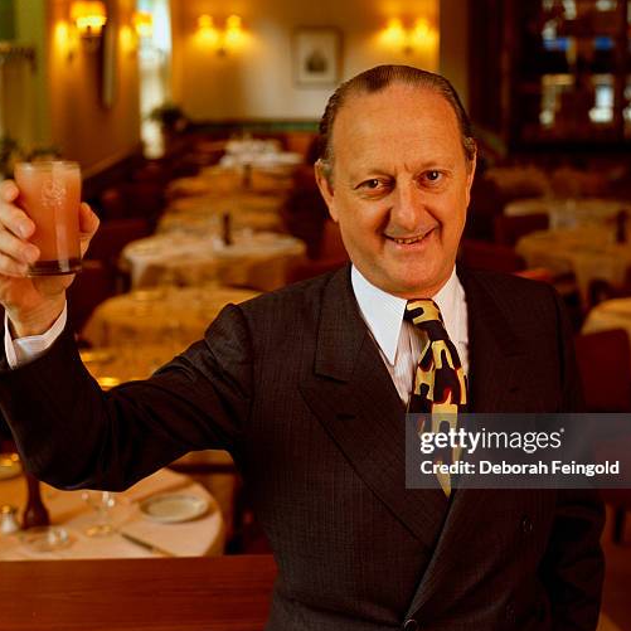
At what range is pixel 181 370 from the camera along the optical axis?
4.56 feet

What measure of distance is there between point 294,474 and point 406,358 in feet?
0.65

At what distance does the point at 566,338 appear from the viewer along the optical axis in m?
1.53

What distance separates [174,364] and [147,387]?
0.06 meters

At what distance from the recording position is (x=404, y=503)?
1340 millimetres

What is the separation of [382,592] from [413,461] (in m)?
0.15

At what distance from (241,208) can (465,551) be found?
802cm

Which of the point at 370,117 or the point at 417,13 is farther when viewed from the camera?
the point at 417,13

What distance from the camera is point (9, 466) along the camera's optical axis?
124 inches

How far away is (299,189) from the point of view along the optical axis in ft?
39.4

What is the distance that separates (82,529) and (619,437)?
4.46ft

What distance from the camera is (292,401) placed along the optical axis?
4.52ft

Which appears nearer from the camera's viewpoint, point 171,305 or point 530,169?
point 171,305

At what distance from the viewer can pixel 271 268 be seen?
21.7 ft

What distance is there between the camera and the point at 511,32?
11500 mm

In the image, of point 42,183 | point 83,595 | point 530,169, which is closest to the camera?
point 42,183

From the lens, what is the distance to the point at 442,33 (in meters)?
15.7

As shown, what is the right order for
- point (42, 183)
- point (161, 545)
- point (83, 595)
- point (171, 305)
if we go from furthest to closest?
point (171, 305), point (161, 545), point (83, 595), point (42, 183)

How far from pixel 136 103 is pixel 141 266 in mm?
7521

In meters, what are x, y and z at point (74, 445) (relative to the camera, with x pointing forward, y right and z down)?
(1.22, -0.25, 0.13)

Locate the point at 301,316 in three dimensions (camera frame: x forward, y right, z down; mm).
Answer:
(1438, -17, 2)

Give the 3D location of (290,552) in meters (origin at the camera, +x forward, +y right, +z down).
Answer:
(1.37, -0.03, 0.28)

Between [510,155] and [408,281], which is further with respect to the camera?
[510,155]
